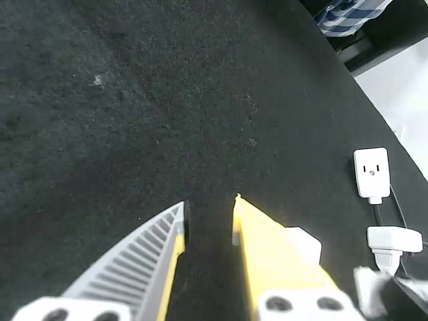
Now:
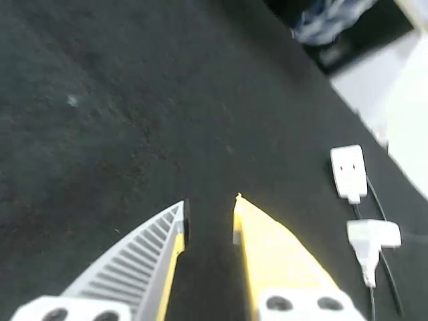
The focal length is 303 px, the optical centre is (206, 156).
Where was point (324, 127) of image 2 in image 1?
[347, 124]
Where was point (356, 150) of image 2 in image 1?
[381, 153]
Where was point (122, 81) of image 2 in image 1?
[148, 64]
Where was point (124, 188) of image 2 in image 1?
[147, 174]
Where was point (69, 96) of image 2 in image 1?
[95, 76]
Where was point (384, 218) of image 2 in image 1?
[402, 221]
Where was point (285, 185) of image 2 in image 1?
[306, 181]
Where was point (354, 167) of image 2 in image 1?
[377, 169]
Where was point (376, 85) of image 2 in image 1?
[392, 86]
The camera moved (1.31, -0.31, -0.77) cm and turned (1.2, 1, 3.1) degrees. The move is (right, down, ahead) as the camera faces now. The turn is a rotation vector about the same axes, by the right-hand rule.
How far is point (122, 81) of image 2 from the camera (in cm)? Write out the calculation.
Match in image 1: (148, 64)
Lens distortion: small
Corrected for the turn = (148, 64) rotated by (-1.2, -1, -3.1) degrees = (138, 74)
Parallax in x = 138 - 122 = 16 px
Pixels from centre = 138 - 206 = -68 px
Depth = (focal length · move right - pixels from centre · move ahead) / parallax = (303 · 1.31 - (-68) · (-0.77)) / 16 = (396.93 - 52.36) / 16 = 344.57 / 16 = 21.5 cm
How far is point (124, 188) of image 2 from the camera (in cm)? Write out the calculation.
Match in image 1: (147, 174)
Lens distortion: small
Corrected for the turn = (147, 174) rotated by (-1.2, -1, -3.1) degrees = (143, 184)
Parallax in x = 143 - 124 = 19 px
Pixels from centre = 143 - 206 = -63 px
Depth = (focal length · move right - pixels from centre · move ahead) / parallax = (303 · 1.31 - (-63) · (-0.77)) / 19 = (396.93 - 48.51) / 19 = 348.42 / 19 = 18.3 cm
